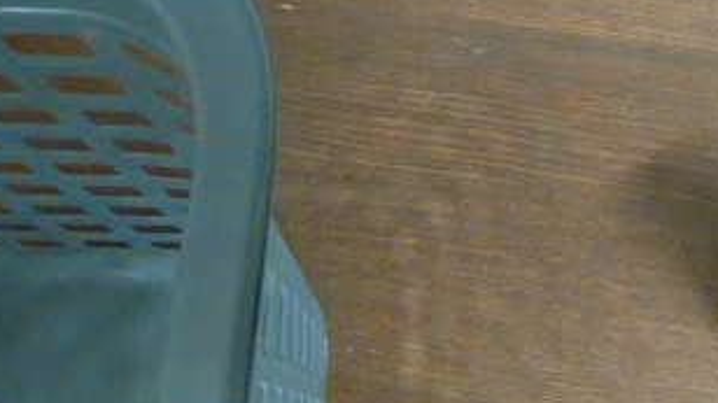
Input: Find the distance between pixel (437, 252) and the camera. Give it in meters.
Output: 0.443 meters
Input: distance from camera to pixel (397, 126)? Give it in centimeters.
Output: 47.3 centimeters
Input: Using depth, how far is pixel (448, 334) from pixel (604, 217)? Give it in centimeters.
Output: 11.4 centimeters
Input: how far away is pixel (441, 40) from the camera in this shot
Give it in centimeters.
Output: 48.6 centimeters
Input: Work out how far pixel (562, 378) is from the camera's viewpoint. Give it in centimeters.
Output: 40.8 centimeters
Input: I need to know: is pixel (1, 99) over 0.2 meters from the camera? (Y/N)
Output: Y
